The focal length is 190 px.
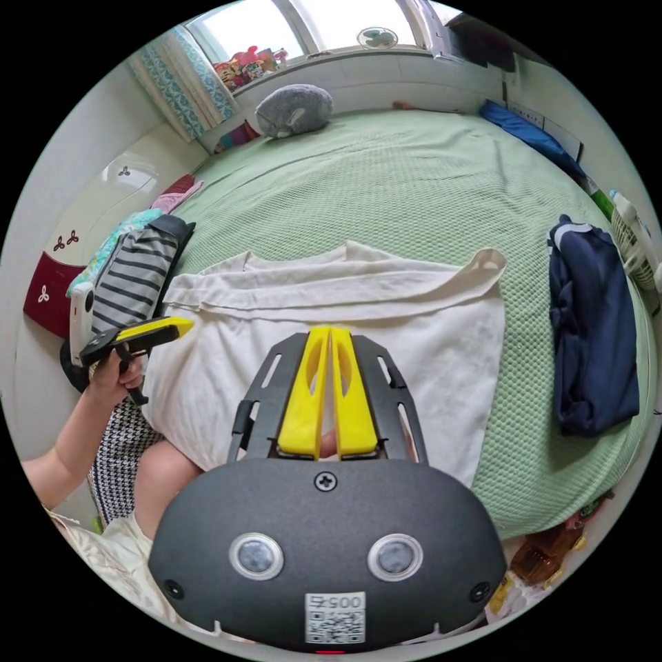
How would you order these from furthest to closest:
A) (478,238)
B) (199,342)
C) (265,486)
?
(199,342) > (478,238) > (265,486)

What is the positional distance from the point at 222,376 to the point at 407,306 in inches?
10.15

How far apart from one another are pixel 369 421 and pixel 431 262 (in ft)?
0.671

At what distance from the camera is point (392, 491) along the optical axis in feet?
0.137

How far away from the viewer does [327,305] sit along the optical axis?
0.751ft

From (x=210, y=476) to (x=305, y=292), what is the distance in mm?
225

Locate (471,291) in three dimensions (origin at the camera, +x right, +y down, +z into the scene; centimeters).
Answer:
(13.8, -4.3, 16.1)

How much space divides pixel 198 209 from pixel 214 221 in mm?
274

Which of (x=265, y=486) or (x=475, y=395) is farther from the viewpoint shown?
(x=475, y=395)

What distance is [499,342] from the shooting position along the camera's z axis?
14.6 centimetres

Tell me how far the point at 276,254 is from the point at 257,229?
0.124 metres

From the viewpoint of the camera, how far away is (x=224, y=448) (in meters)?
0.208

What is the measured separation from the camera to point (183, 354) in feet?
0.944

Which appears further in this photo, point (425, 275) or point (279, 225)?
point (279, 225)

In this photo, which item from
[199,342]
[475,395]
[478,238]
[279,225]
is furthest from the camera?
[279,225]

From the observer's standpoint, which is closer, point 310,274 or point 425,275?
point 425,275

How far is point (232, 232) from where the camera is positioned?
388 mm

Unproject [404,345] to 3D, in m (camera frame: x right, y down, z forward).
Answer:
(0.070, 0.011, 0.183)

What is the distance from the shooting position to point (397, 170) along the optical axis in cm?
30.5

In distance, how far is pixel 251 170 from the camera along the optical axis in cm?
56.2

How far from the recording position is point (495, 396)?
0.149 metres

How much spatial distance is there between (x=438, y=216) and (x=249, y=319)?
31.5cm

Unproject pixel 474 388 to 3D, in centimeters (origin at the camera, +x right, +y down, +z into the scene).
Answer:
(13.6, 5.2, 15.2)
